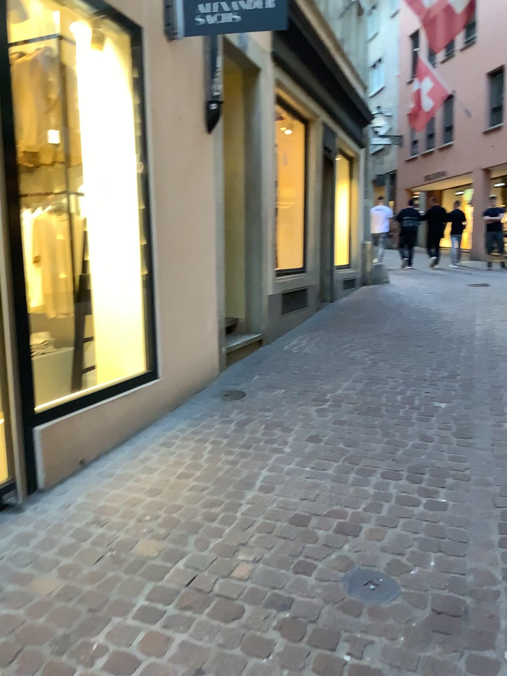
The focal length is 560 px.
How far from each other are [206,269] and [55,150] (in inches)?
56.3

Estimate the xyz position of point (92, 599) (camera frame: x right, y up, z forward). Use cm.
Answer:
(-54, -91, 190)

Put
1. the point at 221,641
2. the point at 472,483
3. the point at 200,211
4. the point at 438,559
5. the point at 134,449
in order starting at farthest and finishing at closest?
the point at 200,211
the point at 134,449
the point at 472,483
the point at 438,559
the point at 221,641

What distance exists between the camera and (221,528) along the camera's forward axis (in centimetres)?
236

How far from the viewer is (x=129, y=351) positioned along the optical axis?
12.3ft

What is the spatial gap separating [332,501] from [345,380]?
6.75ft

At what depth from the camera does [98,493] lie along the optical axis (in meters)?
2.68

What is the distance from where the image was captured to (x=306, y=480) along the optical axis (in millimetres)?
2783

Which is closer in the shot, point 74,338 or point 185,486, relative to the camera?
point 185,486

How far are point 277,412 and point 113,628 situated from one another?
224cm

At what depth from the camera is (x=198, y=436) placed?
3.46m

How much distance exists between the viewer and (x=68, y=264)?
168 inches

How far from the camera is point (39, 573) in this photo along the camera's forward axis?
2045mm

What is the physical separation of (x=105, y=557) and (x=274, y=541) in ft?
2.16

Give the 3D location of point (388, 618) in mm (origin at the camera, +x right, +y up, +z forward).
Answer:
(435, -921, 1803)

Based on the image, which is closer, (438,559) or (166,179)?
(438,559)

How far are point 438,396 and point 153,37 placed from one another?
3162 mm

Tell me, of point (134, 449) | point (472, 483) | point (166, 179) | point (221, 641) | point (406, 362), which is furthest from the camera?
point (406, 362)

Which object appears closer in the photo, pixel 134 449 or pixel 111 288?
pixel 134 449

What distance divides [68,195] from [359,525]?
10.9 feet

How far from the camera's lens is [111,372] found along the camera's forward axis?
3.82m

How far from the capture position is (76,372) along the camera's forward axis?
3.88 metres

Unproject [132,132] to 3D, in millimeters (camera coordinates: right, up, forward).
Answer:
(-756, 1246, 3531)
